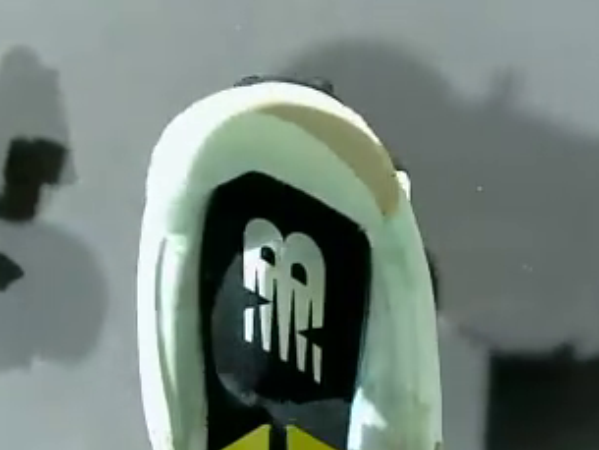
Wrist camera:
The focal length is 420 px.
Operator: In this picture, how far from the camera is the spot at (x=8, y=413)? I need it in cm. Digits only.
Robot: 19.7
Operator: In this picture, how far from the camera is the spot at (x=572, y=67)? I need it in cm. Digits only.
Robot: 17.7
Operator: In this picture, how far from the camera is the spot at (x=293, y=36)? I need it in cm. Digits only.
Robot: 18.7
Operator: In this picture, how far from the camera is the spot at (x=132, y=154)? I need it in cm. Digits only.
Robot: 19.1
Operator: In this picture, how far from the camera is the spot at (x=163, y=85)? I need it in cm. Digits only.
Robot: 19.1
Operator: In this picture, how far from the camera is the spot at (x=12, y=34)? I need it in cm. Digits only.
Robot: 19.8
